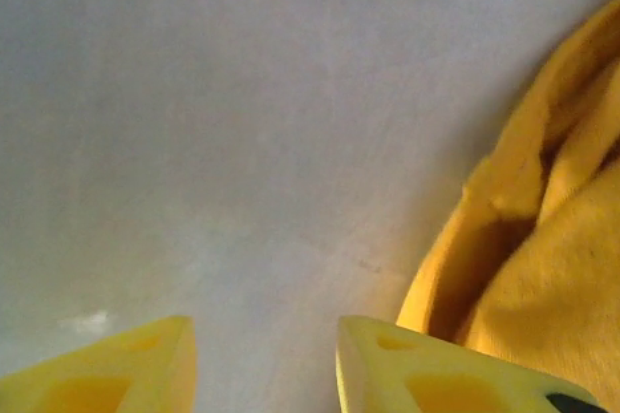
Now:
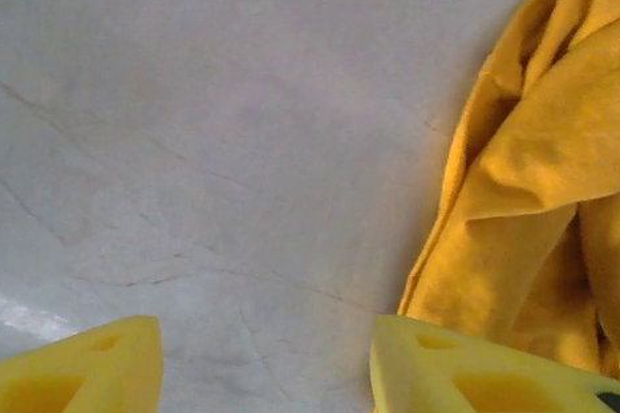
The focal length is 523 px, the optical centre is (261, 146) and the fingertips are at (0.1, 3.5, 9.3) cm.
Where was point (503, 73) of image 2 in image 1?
[506, 191]
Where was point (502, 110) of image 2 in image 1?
[501, 238]
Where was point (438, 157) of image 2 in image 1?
[385, 305]
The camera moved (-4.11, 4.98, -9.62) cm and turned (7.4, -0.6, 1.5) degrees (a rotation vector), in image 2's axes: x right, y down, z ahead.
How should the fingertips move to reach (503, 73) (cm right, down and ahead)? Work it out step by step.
Same point in image 1: (506, 191)
Lens distortion: small
Without the rotation = (506, 191) rotated by (-7.4, 0.6, -1.5) degrees = (519, 254)
Disparity in y = 254 - 73 = 181 px
Pixels from centre = 254 - 146 = 108 px
Depth = (focal length × move down - pixels from centre × move ahead) / disparity = (523 × 4.98 - 108 × (-9.62)) / 181 = (2604.54 - (-1038.96)) / 181 = 3643.5 / 181 = 20.1 cm
Right of the camera = (x - centre x) × depth / focal length = (503 - 261) × 20.1 / 523 = 9.3 cm
Down from the camera = (y - centre y) × depth / focal length = (73 - 146) × 20.1 / 523 = -2.8 cm
Offset = (right, down, depth) - fingertips = (9.3, -2.8, 20.1) - (0.1, 3.5, 9.3) = (9.2, -6.3, 10.8) cm
If I closed now, would that point be between the fingertips? no
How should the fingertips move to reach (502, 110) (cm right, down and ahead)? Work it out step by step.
Same point in image 1: (501, 238)
Lens distortion: small
Without the rotation = (501, 238) rotated by (-7.4, 0.6, -1.5) degrees = (519, 304)
Disparity in y = 304 - 110 = 194 px
Pixels from centre = 304 - 146 = 158 px
Depth = (focal length × move down - pixels from centre × move ahead) / disparity = (523 × 4.98 - 158 × (-9.62)) / 194 = (2604.54 - (-1519.96)) / 194 = 4124.5 / 194 = 21.3 cm
Right of the camera = (x - centre x) × depth / focal length = (502 - 261) × 21.3 / 523 = 9.8 cm
Down from the camera = (y - centre y) × depth / focal length = (110 - 146) × 21.3 / 523 = -1.5 cm
Offset = (right, down, depth) - fingertips = (9.8, -1.5, 21.3) - (0.1, 3.5, 9.3) = (9.7, -5.0, 12.0) cm
If I closed now, would that point be between the fingertips? no
